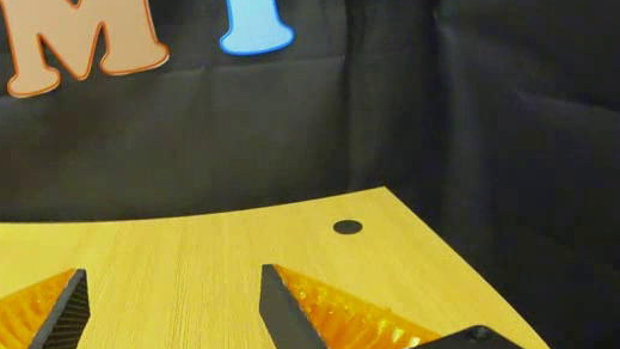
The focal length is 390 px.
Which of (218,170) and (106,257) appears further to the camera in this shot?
(218,170)

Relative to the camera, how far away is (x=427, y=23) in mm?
984

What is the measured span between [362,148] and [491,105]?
0.377m

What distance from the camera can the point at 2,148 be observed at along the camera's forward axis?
65.5cm

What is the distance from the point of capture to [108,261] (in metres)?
0.611

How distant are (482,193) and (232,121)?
0.726 meters

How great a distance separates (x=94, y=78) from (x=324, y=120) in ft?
1.733

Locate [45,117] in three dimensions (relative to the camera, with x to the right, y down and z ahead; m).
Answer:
(-0.542, -0.133, 0.678)

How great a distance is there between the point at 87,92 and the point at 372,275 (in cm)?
67.9

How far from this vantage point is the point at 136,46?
0.710m

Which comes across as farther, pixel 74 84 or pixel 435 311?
pixel 74 84

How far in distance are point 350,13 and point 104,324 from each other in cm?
87.9

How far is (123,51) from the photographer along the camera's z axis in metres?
0.703

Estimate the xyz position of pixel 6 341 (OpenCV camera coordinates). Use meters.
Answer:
(-0.078, 0.059, 0.078)

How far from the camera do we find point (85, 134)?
724 mm

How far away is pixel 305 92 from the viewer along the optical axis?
2.901 ft

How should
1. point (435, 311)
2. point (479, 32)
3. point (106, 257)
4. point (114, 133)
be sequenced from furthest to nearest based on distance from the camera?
1. point (479, 32)
2. point (114, 133)
3. point (106, 257)
4. point (435, 311)

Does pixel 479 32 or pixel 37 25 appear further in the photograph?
pixel 479 32

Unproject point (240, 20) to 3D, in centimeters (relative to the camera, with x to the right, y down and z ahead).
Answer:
(-13.0, -37.3, 78.1)

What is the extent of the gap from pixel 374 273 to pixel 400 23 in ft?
2.279

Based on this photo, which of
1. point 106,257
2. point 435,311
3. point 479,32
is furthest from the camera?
point 479,32

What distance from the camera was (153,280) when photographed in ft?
1.882

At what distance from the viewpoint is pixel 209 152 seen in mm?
839
